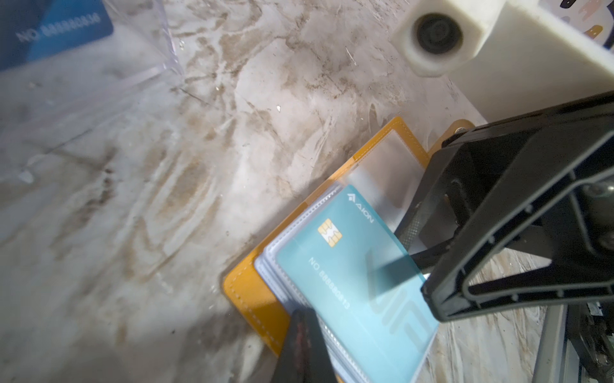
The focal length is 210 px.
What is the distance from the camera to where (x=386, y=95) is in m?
0.21

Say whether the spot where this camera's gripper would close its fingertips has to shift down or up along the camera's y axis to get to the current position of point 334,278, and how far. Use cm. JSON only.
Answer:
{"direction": "up", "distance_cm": 1.9}

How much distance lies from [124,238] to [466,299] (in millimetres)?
133

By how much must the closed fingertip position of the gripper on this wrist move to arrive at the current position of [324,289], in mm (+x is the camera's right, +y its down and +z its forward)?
(10, -15, 0)

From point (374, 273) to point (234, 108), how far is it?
0.11 m

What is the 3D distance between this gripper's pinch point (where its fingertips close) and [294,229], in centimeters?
3.9

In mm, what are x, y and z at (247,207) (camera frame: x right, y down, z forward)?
(-28, 3, 107)

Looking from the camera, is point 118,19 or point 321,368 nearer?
point 321,368

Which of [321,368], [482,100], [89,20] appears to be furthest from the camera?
[482,100]

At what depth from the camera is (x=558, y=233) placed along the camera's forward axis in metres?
0.09

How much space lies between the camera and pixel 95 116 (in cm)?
8.7

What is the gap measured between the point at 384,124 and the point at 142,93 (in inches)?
6.81

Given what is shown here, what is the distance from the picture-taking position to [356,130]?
6.64 inches

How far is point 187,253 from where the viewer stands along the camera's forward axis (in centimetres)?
8.9

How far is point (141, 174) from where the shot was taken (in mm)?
89

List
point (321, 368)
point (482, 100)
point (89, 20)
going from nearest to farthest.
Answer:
point (321, 368), point (89, 20), point (482, 100)

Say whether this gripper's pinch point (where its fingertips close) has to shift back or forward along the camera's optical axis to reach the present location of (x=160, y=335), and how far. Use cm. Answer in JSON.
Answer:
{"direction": "back", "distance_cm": 1.7}

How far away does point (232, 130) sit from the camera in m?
0.12

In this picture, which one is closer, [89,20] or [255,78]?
[89,20]

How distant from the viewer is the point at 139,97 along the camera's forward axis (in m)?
0.10

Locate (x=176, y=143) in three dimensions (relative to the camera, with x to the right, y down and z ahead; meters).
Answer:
(-0.058, -0.025, 0.100)

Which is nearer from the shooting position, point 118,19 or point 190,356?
point 190,356

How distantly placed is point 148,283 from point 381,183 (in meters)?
0.13

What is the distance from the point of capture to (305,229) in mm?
98

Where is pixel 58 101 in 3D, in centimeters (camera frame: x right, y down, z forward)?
(-9.2, -3.6, 8.2)

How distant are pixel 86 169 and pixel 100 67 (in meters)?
0.04

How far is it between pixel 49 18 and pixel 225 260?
103mm
